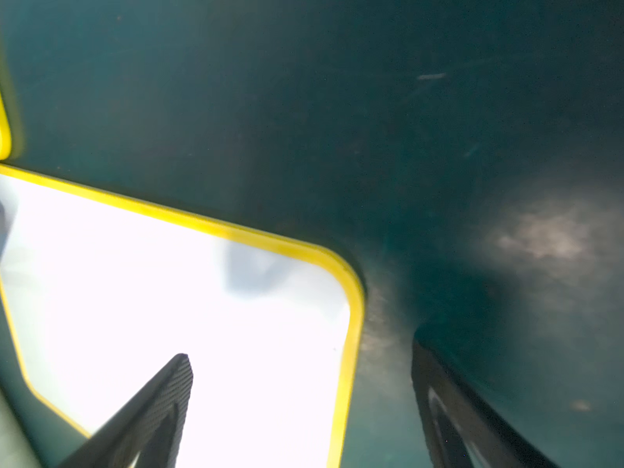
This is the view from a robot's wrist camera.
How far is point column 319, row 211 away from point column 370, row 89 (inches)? 1.6
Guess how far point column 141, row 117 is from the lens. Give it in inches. 4.5
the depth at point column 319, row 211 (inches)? 3.9
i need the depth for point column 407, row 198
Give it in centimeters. 8.8
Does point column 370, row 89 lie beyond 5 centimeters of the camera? Yes.
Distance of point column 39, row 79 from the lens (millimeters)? 131
